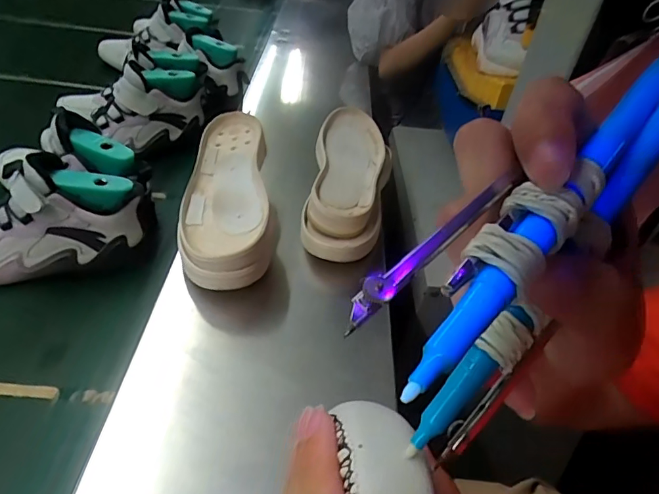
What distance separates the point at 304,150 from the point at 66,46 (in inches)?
29.74

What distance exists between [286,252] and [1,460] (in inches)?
12.77

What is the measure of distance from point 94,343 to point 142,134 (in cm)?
33.4

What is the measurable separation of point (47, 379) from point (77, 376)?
2.4 cm

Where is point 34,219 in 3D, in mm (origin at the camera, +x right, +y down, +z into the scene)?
(-291, -28, 462)

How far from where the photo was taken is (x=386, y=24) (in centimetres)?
87.4

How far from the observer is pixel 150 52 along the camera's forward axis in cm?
68.3

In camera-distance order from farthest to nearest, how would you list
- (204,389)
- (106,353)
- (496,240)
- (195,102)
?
1. (195,102)
2. (106,353)
3. (204,389)
4. (496,240)

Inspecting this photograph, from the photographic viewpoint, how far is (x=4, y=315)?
1.504 feet

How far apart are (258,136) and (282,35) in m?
0.613

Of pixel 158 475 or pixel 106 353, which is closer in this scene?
pixel 158 475

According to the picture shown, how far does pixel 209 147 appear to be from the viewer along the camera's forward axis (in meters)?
0.571

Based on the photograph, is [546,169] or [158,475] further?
[158,475]

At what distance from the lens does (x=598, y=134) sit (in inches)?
5.67

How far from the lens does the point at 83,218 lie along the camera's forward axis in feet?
1.546

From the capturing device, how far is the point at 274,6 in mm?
1368

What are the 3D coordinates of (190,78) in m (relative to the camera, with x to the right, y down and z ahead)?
(-0.196, -0.237, 0.656)

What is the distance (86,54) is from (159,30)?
0.943 ft

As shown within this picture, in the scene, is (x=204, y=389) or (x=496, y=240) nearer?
(x=496, y=240)

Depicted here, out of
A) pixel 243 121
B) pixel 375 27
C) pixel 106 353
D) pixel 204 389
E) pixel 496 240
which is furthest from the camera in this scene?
pixel 375 27

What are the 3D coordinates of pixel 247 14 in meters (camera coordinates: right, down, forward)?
(-0.195, -0.552, 1.107)

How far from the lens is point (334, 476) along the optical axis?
0.131 meters

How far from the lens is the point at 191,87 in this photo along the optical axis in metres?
0.666
